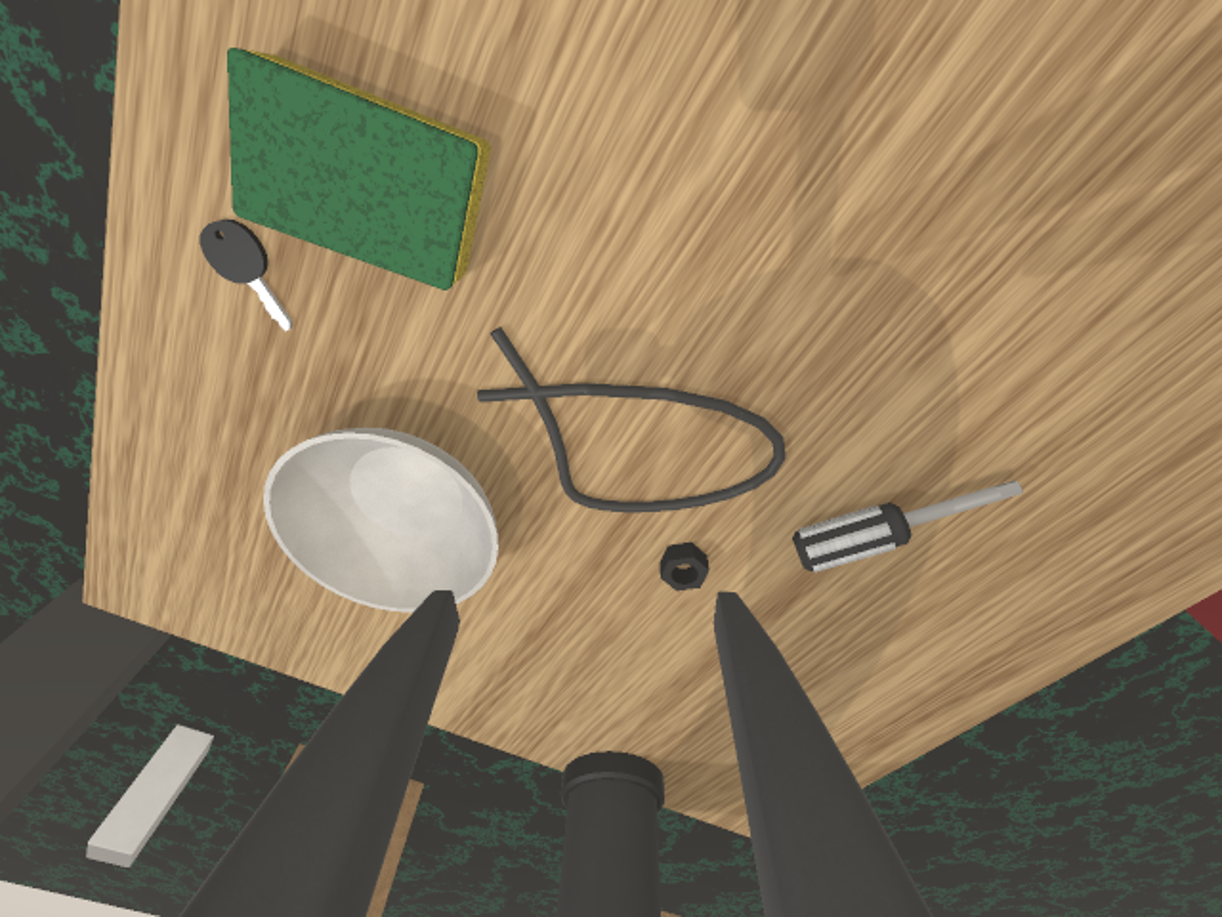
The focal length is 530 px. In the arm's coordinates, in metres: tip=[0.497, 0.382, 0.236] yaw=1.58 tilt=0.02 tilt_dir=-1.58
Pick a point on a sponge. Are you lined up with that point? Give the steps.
Sponge: at (352, 169)
Where the gripper would land: (610, 370)
Offset right in the image ≈ -0.092 m
Offset up in the image ≈ 0.091 m
Image right, in the arm's axes = (cos(yaw), sin(yaw)) = (cos(1.58), sin(1.58)) = (-0.009, 1.000)
Image up, in the arm's axes = (-sin(yaw), cos(yaw)) = (-1.000, -0.009)
Move = offset right * image right + offset up * image up = -0.092 * (-0.009, 1.000) + 0.091 * (-1.000, -0.009) = (-0.090, -0.093) m
Goal = tip + move = (0.497, 0.382) + (-0.090, -0.093) = (0.407, 0.289) m
Distance to move = sqrt((-0.090)^2 + (-0.093)^2) = 0.129 m
Lined up (within 0.02 m)? 0.129 >= 0.02, so no
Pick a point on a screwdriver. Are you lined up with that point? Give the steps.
Screwdriver: at (881, 528)
Where the gripper would land: (610, 370)
Offset right in the image ≈ 0.143 m
Offset up in the image ≈ -0.080 m
Image right, in the arm's axes = (cos(yaw), sin(yaw)) = (cos(1.58), sin(1.58)) = (-0.009, 1.000)
Image up, in the arm's axes = (-sin(yaw), cos(yaw)) = (-1.000, -0.009)
Move = offset right * image right + offset up * image up = 0.143 * (-0.009, 1.000) + (-0.080) * (-1.000, -0.009) = (0.079, 0.144) m
Goal = tip + move = (0.497, 0.382) + (0.079, 0.144) = (0.576, 0.526) m
Distance to move = sqrt(0.079^2 + 0.144^2) = 0.164 m
Lined up (within 0.02 m)? 0.164 >= 0.02, so no
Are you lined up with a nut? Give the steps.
Nut: at (686, 574)
Where the gripper would land: (610, 370)
Offset right in the image ≈ 0.045 m
Offset up in the image ≈ -0.132 m
Image right, in the arm's axes = (cos(yaw), sin(yaw)) = (cos(1.58), sin(1.58)) = (-0.009, 1.000)
Image up, in the arm's axes = (-sin(yaw), cos(yaw)) = (-1.000, -0.009)
Move = offset right * image right + offset up * image up = 0.045 * (-0.009, 1.000) + (-0.132) * (-1.000, -0.009) = (0.132, 0.046) m
Goal = tip + move = (0.497, 0.382) + (0.132, 0.046) = (0.629, 0.428) m
Distance to move = sqrt(0.132^2 + 0.046^2) = 0.140 m
Lined up (within 0.02 m)? 0.140 >= 0.02, so no
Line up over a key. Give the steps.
Key: at (241, 262)
Where the gripper would land: (610, 370)
Offset right in the image ≈ -0.165 m
Offset up in the image ≈ 0.054 m
Image right, in the arm's axes = (cos(yaw), sin(yaw)) = (cos(1.58), sin(1.58)) = (-0.009, 1.000)
Image up, in the arm's axes = (-sin(yaw), cos(yaw)) = (-1.000, -0.009)
Move = offset right * image right + offset up * image up = -0.165 * (-0.009, 1.000) + 0.054 * (-1.000, -0.009) = (-0.053, -0.165) m
Goal = tip + move = (0.497, 0.382) + (-0.053, -0.165) = (0.444, 0.217) m
Distance to move = sqrt((-0.053)^2 + (-0.165)^2) = 0.173 m
Lined up to begin with (within 0.02 m)? 0.173 >= 0.02, so no
